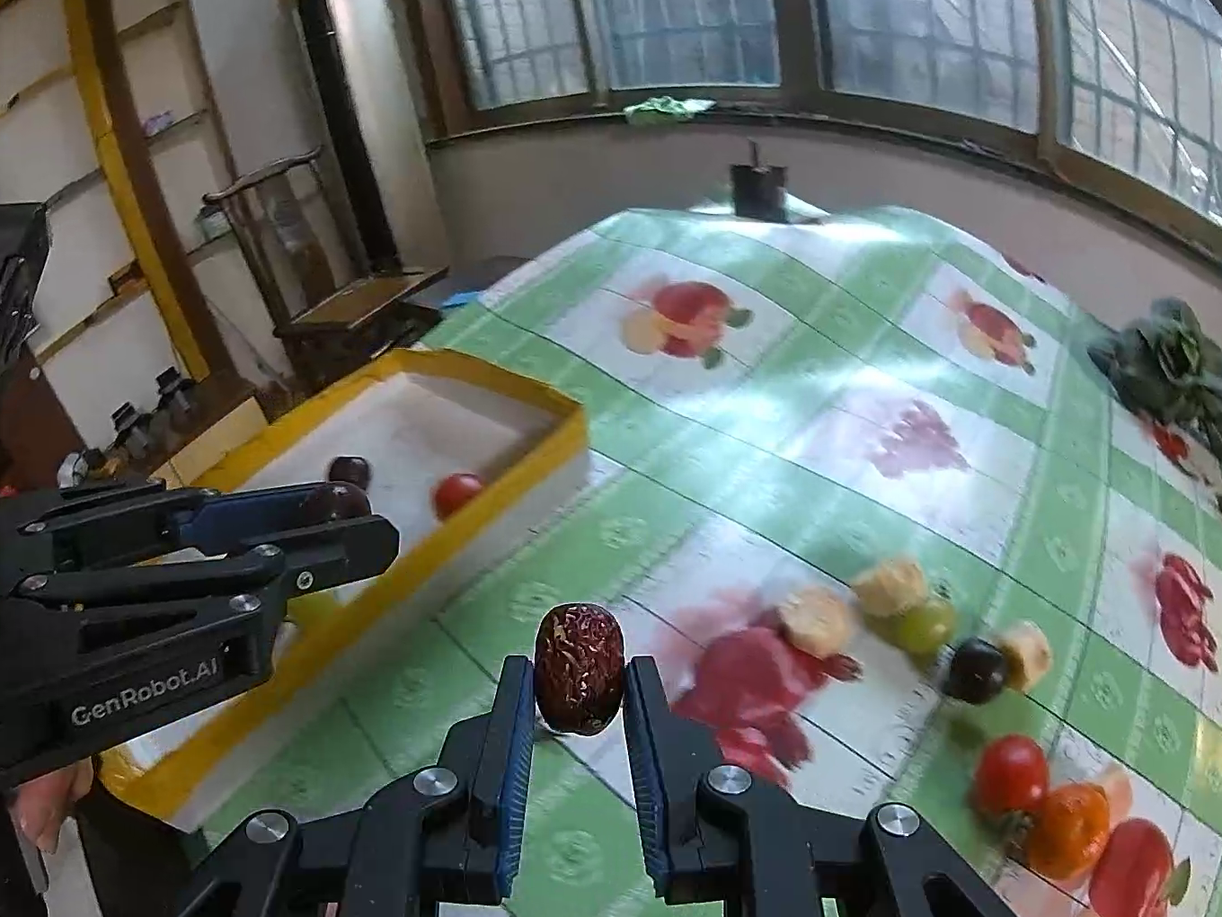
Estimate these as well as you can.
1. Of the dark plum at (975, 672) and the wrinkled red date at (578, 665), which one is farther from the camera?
Of the wrinkled red date at (578, 665) and the dark plum at (975, 672), the one sitting further away is the dark plum.
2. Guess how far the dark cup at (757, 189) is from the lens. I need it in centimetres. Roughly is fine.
From the viewpoint of this photo, the dark cup at (757, 189) is 45 cm away.
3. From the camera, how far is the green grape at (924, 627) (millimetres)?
From where the picture was taken, the green grape at (924, 627) is about 190 mm away.
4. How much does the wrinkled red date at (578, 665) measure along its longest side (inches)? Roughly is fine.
At full length, the wrinkled red date at (578, 665) measures close to 1 in.
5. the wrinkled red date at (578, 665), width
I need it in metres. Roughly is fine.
Width-wise, the wrinkled red date at (578, 665) comes in at 0.02 m.
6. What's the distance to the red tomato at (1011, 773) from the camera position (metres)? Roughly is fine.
The camera sees the red tomato at (1011, 773) at a depth of 0.13 m.
